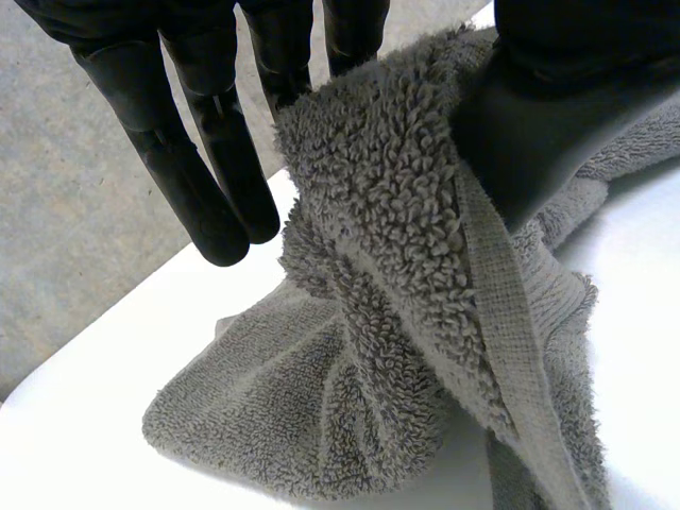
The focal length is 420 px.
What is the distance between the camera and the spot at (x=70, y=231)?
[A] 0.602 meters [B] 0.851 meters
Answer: [A] 0.602 meters
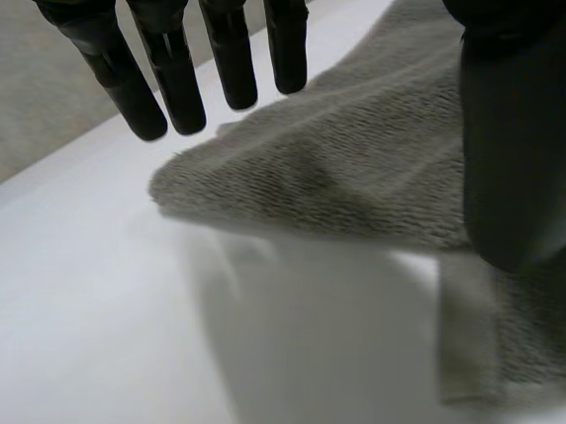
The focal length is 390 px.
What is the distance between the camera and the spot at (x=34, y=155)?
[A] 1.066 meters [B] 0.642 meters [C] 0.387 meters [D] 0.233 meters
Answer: [B] 0.642 meters
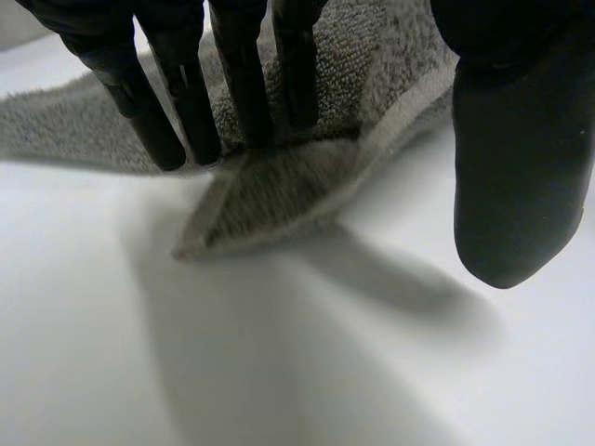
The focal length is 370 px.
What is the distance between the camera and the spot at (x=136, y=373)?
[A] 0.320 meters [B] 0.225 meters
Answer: [B] 0.225 meters
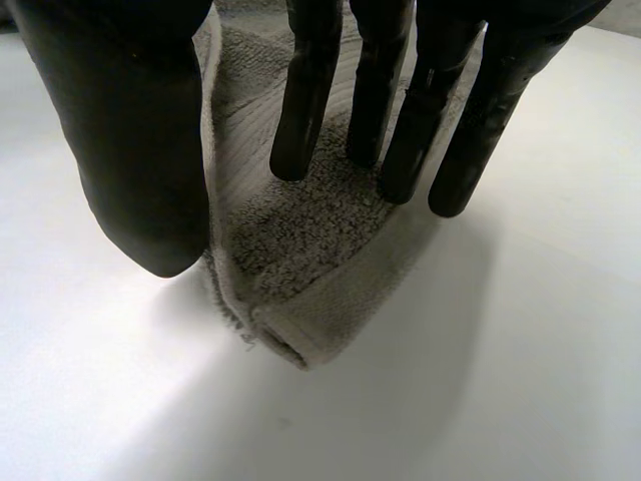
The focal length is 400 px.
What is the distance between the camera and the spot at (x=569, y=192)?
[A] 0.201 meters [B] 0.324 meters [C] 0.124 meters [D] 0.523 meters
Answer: [B] 0.324 meters
